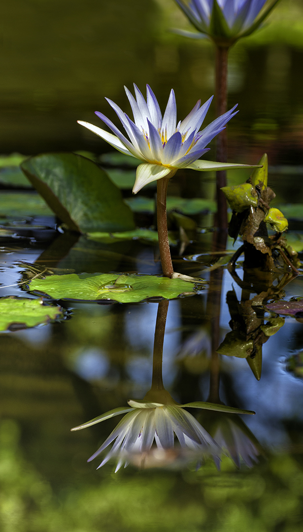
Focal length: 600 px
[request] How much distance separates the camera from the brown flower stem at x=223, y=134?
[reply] 53.1 centimeters
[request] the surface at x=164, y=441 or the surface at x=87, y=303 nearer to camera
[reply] the surface at x=164, y=441
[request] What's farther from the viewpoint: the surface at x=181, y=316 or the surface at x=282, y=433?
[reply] the surface at x=181, y=316
